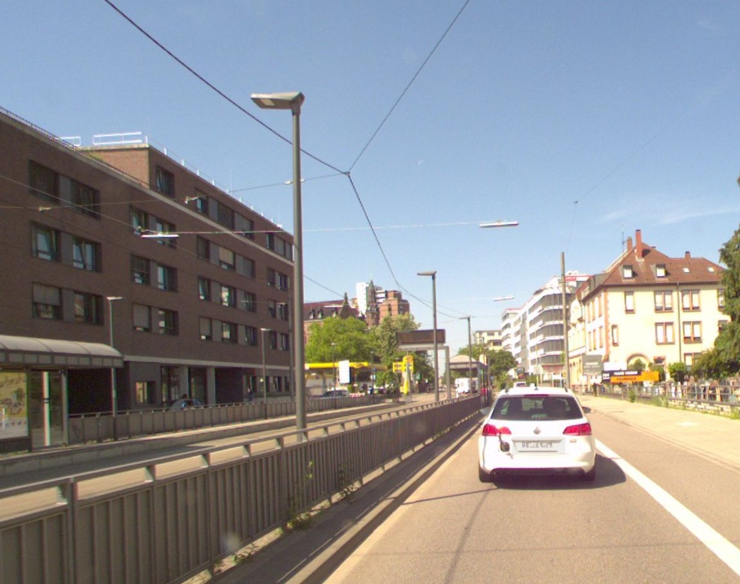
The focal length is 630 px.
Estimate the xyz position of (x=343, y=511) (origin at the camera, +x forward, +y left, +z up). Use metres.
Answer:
(7.02, 0.27, -2.41)

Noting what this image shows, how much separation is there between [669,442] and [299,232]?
1061 centimetres

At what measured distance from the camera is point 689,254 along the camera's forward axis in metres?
65.5

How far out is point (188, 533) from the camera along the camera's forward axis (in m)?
4.66

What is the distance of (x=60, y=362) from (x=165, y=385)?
34.4 meters

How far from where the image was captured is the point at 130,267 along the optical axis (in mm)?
42734

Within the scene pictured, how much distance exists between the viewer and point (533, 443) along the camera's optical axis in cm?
792

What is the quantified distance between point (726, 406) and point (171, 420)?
67.1 ft

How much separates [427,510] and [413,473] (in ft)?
8.79

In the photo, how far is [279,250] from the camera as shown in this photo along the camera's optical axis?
65312 mm

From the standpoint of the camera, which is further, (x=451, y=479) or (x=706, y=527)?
(x=451, y=479)

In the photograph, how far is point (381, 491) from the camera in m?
8.21

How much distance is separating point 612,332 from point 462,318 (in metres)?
37.4

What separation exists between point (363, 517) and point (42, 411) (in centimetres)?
1621

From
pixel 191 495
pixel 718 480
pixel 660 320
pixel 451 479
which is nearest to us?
pixel 191 495

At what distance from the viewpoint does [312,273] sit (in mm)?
8118

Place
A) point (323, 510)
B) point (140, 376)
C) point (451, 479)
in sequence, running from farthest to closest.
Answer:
1. point (140, 376)
2. point (451, 479)
3. point (323, 510)

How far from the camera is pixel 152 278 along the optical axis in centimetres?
4436

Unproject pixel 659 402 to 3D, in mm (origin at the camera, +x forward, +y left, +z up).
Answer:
(28058, -14084, -5180)

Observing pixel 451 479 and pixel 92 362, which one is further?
pixel 92 362

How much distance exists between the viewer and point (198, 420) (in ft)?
92.0

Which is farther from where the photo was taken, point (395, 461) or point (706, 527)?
point (395, 461)

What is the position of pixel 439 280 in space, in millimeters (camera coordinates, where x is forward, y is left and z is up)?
(19076, -2193, 332)
